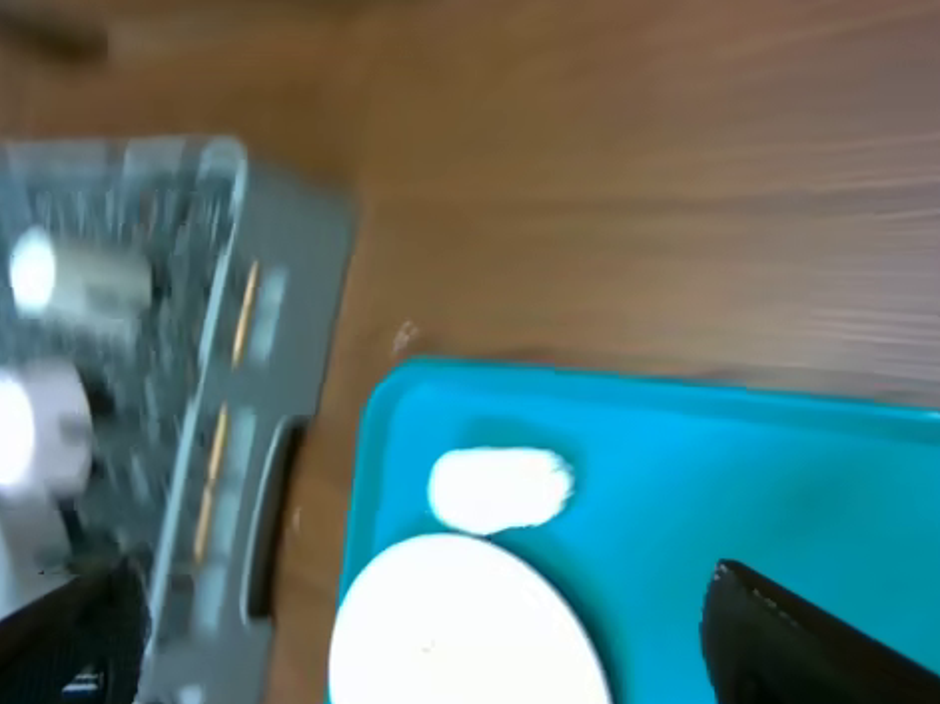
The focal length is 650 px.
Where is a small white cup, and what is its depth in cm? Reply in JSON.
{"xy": [30, 419], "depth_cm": 51.8}
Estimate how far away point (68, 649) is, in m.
0.07
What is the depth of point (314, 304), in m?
0.46
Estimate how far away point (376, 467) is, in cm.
43.1
